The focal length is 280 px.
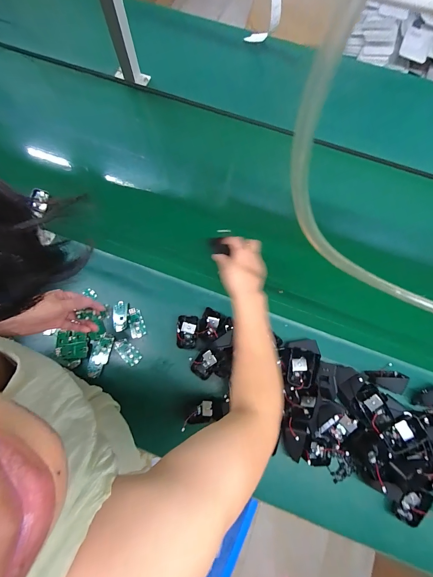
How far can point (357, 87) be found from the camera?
70.5cm

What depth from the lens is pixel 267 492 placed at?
539 millimetres

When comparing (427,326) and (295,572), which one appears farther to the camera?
(295,572)

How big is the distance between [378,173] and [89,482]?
0.92 metres

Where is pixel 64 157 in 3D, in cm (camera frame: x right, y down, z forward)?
(-41.3, -35.7, 74.8)

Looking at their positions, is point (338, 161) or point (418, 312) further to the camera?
point (338, 161)

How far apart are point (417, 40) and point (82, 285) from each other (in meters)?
2.20

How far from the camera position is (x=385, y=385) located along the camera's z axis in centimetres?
54.2

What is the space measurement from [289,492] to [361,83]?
0.97 metres

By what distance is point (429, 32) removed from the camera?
1558 millimetres

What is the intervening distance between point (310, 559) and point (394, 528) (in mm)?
957

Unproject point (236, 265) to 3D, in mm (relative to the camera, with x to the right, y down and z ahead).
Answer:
(34, -40, 478)

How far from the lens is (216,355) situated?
22.72 inches

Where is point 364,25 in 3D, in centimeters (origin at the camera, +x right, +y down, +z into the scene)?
(82.2, -145.5, 152.6)

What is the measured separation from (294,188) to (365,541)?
664mm

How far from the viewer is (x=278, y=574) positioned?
3.729 ft

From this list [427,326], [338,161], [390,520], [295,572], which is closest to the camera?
[390,520]

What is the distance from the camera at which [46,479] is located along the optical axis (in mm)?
81

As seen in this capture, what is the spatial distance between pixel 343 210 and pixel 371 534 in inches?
30.23

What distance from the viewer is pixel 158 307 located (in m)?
0.62

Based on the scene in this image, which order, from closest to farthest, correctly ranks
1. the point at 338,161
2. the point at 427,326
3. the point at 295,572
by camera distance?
the point at 427,326, the point at 338,161, the point at 295,572

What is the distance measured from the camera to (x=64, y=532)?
161mm
